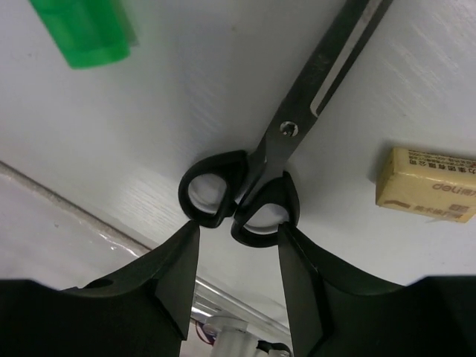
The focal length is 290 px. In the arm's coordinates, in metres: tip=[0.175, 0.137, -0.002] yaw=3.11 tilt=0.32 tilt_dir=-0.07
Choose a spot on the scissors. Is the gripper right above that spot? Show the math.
Scissors: at (256, 180)
Going straight down, the gripper lands at: (241, 216)
Error right in the picture ≈ 0.006 m
Error up in the picture ≈ 0.027 m
Picture right, in the arm's axes = (cos(yaw), sin(yaw)) = (cos(3.11), sin(3.11)) = (-1.000, 0.032)
Picture up, in the arm's axes = (-sin(yaw), cos(yaw)) = (-0.032, -1.000)
Move = error right · picture right + error up · picture up = 0.006 · (-1.000, 0.032) + 0.027 · (-0.032, -1.000) = (-0.007, -0.027) m
Target = tip + move = (0.175, 0.137) + (-0.007, -0.027) = (0.168, 0.110) m
Distance to move = √((-0.007)² + (-0.027)²) = 0.028 m
Lined up (within 0.02 m)? 0.028 ≥ 0.02, so no
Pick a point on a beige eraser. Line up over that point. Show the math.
Beige eraser: at (425, 184)
Going straight down, the gripper lands at: (241, 216)
Error right in the picture ≈ 0.067 m
Error up in the picture ≈ 0.051 m
Picture right, in the arm's axes = (cos(yaw), sin(yaw)) = (cos(3.11), sin(3.11)) = (-1.000, 0.032)
Picture up, in the arm's axes = (-sin(yaw), cos(yaw)) = (-0.032, -1.000)
Move = error right · picture right + error up · picture up = 0.067 · (-1.000, 0.032) + 0.051 · (-0.032, -1.000) = (-0.069, -0.049) m
Target = tip + move = (0.175, 0.137) + (-0.069, -0.049) = (0.106, 0.088) m
Distance to move = √((-0.069)² + (-0.049)²) = 0.085 m
Already lined up (within 0.02 m)? 0.085 ≥ 0.02, so no
